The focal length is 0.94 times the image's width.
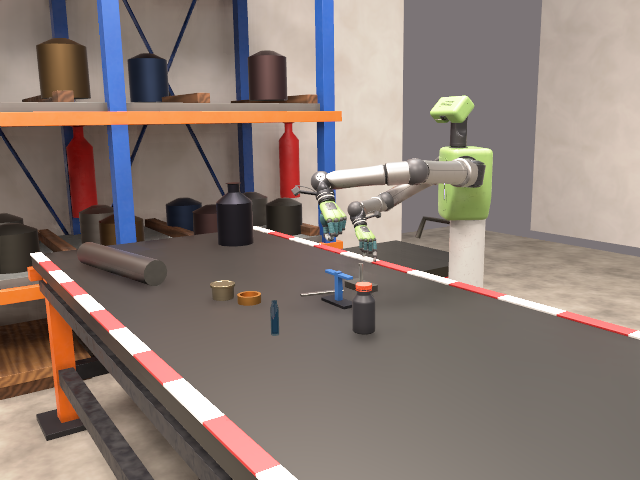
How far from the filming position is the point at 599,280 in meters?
5.490

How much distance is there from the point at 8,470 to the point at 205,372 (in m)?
1.678

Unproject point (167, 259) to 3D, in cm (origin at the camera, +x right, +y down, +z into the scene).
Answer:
(-68.6, 8.8, 272.5)

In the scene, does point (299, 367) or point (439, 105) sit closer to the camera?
point (299, 367)

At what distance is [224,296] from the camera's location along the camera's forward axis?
206.7cm

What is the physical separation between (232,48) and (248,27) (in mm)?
239

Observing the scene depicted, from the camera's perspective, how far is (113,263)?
7.839 ft

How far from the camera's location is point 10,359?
11.376ft

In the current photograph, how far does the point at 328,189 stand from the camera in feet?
6.772

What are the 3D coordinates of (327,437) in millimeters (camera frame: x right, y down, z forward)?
(14, 379, 1162)

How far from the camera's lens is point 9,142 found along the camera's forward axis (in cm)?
411.6

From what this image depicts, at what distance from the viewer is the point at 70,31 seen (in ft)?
14.339

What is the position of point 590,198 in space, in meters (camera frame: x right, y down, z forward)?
(3.247, -0.498, 7.266)

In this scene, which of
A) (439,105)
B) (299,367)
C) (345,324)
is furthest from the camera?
(439,105)

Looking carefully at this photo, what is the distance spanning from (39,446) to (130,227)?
1.223 m

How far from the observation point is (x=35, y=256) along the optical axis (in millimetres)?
2794

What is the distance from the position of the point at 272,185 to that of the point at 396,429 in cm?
443.6

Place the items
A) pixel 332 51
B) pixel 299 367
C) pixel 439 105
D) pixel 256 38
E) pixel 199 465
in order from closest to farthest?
pixel 199 465, pixel 299 367, pixel 439 105, pixel 332 51, pixel 256 38

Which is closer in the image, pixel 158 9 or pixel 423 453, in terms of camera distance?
pixel 423 453

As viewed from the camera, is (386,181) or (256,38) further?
(256,38)

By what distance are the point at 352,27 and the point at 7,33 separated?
297.6 cm

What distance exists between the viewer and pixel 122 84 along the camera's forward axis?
328.2cm

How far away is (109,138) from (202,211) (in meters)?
0.797
